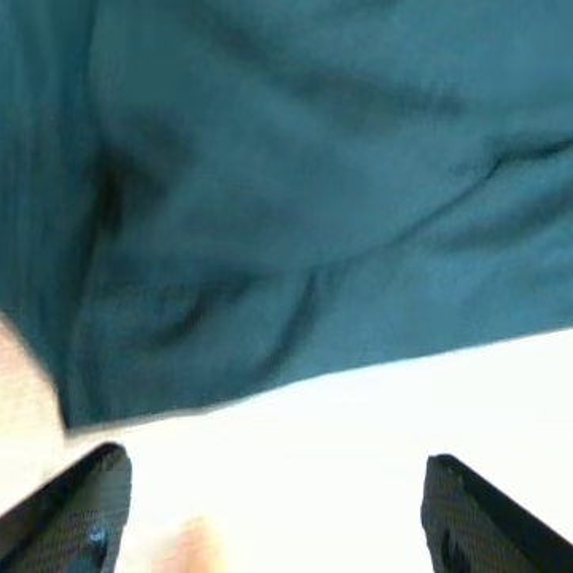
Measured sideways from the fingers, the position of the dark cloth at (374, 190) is 0.043 m right.
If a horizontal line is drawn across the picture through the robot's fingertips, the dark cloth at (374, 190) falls above it.
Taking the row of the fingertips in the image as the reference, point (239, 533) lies below it.
